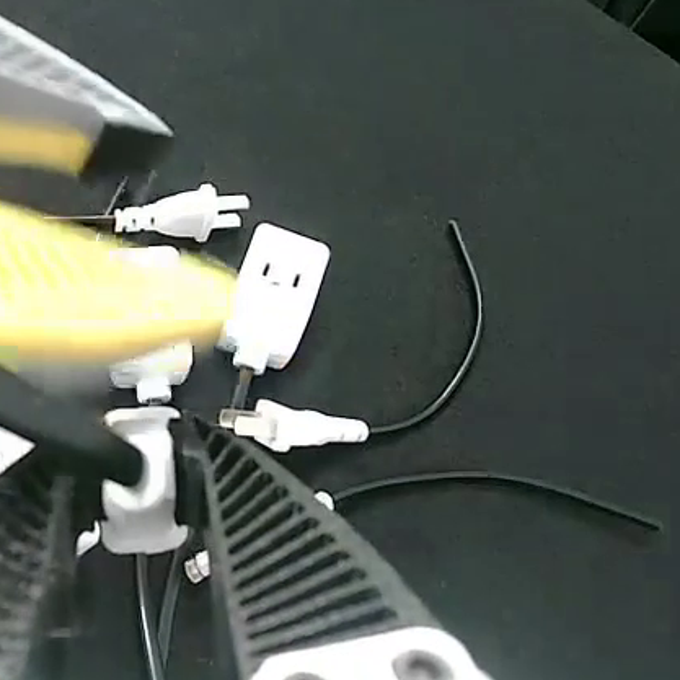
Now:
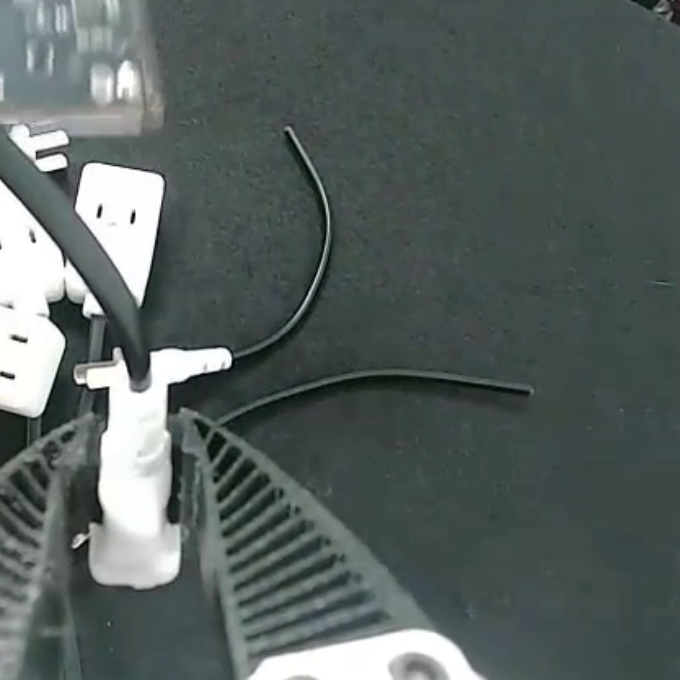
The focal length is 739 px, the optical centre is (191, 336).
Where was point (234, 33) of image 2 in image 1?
[412, 122]
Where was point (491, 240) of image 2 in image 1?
[636, 368]
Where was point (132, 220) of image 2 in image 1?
[295, 284]
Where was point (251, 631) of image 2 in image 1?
on the gripper
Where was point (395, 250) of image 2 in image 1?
[539, 359]
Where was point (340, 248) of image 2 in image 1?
[484, 347]
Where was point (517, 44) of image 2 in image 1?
out of view
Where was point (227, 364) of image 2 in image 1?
[363, 437]
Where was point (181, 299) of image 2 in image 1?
[326, 366]
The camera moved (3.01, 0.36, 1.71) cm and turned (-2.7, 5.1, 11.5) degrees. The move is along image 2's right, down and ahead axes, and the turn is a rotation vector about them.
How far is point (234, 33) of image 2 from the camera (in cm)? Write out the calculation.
Same point in image 1: (412, 122)
Lens distortion: small
Corrected for the turn = (412, 122) rotated by (2.7, -5.1, -11.5) degrees = (295, 55)
Shift in x = 295 − 234 = 61 px
Pixels from centre = 295 − 191 = 104 px
Depth = (focal length × move right − pixels from centre × move ahead) ÷ shift = (739 × 3.01 − 104 × 1.71) ÷ 61 = (2224.39 − 177.84) ÷ 61 = 2046.55 ÷ 61 = 33.5 cm
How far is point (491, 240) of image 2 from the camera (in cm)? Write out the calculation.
Same point in image 1: (636, 368)
Lens distortion: small
Corrected for the turn = (636, 368) rotated by (2.7, -5.1, -11.5) degrees = (546, 254)
Shift in x = 546 − 491 = 55 px
Pixels from centre = 546 − 191 = 355 px
Depth = (focal length × move right − pixels from centre × move ahead) ÷ shift = (739 × 3.01 − 355 × 1.71) ÷ 55 = (2224.39 − 607.05) ÷ 55 = 1617.34 ÷ 55 = 29.4 cm
